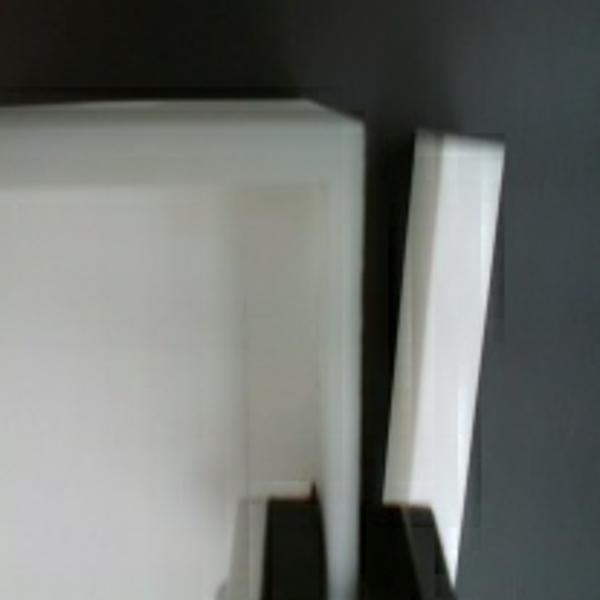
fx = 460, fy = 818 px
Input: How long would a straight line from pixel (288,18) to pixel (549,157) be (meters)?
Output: Approximately 0.108 m.
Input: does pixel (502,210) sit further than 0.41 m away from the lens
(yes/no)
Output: No.
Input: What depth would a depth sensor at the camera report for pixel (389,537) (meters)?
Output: The depth is 0.098 m.
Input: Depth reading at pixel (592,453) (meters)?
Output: The camera is 0.202 m from pixel (592,453).
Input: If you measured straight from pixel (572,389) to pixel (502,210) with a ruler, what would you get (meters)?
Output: Roughly 0.056 m in a straight line.
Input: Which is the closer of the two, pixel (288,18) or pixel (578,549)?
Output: The nearer one is pixel (288,18).
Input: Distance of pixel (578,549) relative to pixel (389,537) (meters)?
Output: Around 0.157 m.
